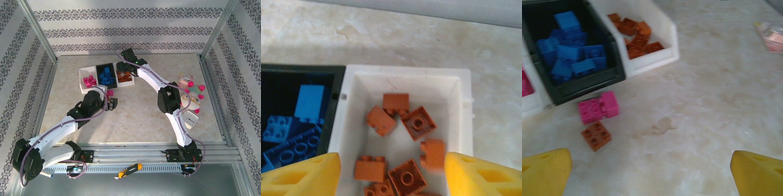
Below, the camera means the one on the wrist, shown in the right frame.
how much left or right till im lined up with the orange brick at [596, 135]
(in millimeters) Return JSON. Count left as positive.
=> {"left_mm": 79}
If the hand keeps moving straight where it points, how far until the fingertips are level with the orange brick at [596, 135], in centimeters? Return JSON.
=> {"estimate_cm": 11.5}
